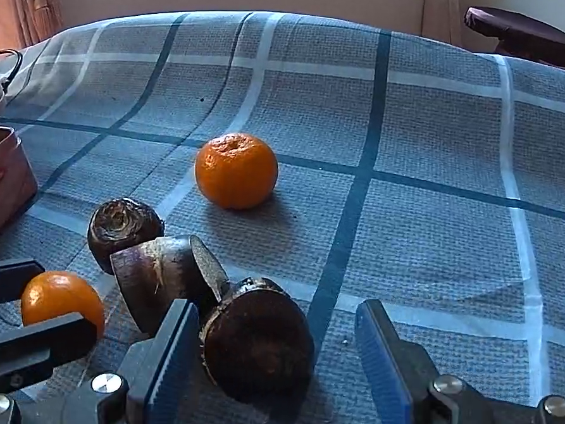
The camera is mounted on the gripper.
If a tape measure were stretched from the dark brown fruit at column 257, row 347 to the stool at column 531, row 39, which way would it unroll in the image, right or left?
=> right
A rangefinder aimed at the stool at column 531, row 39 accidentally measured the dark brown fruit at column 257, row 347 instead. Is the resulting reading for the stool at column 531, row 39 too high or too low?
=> too low
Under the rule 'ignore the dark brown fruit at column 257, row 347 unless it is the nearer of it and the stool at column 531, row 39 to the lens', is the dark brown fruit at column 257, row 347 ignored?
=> no
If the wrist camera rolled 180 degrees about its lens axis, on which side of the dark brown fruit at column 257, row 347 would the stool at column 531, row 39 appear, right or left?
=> left
